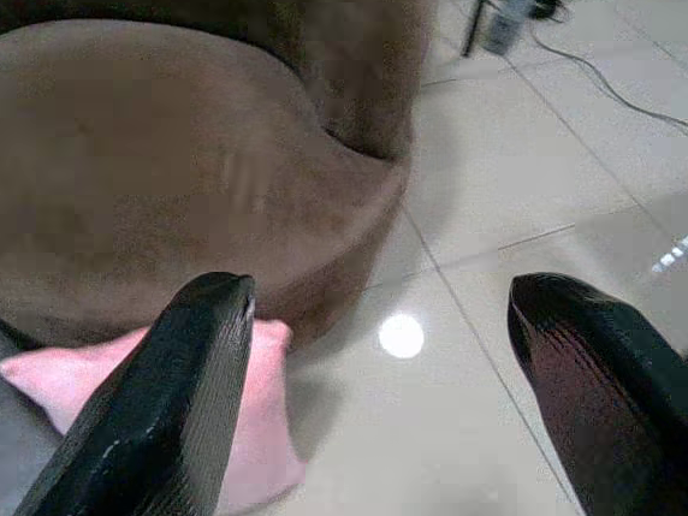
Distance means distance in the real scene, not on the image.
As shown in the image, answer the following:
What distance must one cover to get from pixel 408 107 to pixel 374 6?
4.79 inches

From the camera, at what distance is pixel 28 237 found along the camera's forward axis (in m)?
0.524

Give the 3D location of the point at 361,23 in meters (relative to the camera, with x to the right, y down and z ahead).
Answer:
(0.019, -0.260, 0.533)

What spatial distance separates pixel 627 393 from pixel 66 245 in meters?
0.572

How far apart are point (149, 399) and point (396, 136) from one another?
60.3 centimetres

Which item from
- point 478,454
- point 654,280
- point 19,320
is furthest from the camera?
point 654,280

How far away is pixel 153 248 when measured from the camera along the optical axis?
1.751 ft

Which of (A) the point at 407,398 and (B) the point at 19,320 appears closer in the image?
(B) the point at 19,320

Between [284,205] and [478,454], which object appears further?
[478,454]

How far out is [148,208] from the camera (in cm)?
54.8

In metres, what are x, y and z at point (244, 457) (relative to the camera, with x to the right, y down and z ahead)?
(-0.116, 0.231, 0.567)

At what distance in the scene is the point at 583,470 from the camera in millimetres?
77

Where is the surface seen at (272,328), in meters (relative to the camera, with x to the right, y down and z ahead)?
(-0.075, 0.074, 0.508)

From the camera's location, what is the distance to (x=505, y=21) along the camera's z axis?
4.455 feet

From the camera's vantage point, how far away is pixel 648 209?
111.7 cm

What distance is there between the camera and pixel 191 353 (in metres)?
0.067

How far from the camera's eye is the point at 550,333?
0.275ft

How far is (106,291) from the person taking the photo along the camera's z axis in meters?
0.521

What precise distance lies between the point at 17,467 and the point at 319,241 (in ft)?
1.499

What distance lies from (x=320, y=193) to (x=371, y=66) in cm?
16.1

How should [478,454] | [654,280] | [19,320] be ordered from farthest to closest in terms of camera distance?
[654,280]
[478,454]
[19,320]

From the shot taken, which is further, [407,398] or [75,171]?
[407,398]

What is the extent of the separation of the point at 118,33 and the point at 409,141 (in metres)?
0.497
